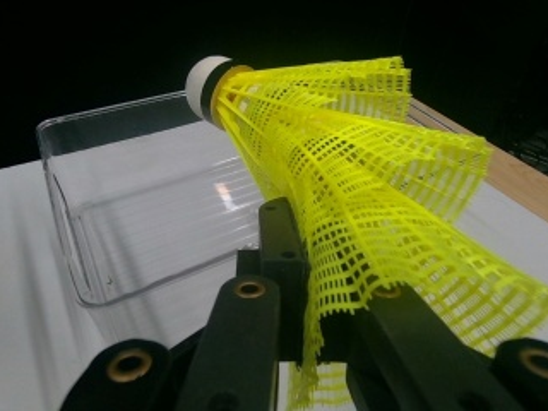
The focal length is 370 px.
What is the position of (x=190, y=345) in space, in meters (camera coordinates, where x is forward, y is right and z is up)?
(0.067, -0.015, -0.026)

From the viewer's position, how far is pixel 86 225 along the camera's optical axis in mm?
274

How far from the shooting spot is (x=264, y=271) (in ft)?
0.259

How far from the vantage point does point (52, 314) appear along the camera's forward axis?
22.3cm

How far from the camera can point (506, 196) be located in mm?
339

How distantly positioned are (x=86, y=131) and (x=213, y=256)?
0.408 ft

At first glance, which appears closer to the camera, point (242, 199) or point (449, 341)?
point (449, 341)

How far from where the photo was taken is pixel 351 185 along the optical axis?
9.0 cm

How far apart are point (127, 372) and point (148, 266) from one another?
0.684 feet

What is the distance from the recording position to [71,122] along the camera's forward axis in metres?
0.242

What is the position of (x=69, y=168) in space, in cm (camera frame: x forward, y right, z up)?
(27.8, -15.6, 2.8)

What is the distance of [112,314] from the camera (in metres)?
0.154

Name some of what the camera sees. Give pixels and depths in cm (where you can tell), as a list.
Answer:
- tray (132,206): 29.2 cm
- shuttlecock (346,172)

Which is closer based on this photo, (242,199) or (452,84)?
(242,199)

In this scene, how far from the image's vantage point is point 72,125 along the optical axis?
0.799 ft

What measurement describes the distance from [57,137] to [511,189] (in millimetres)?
389

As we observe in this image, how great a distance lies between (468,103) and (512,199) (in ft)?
3.925

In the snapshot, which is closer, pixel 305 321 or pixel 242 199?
pixel 305 321
